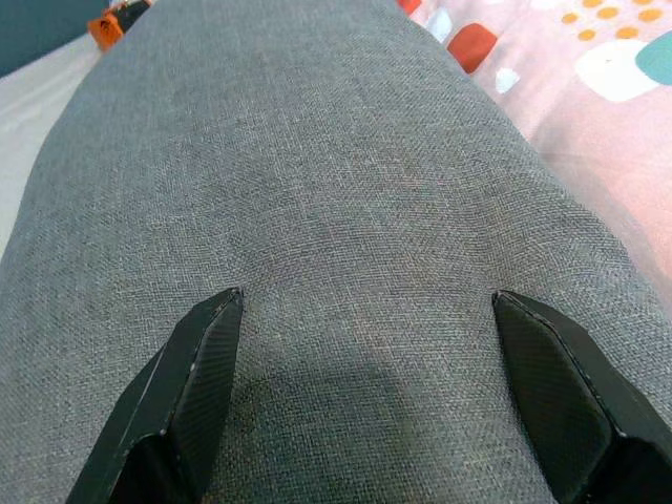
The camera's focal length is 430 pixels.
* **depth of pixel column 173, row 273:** 12.0 cm
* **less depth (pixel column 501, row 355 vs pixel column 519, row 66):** Pixel column 501, row 355
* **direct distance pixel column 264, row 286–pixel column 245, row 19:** 14.9 cm
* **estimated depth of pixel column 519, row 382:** 9.0 cm
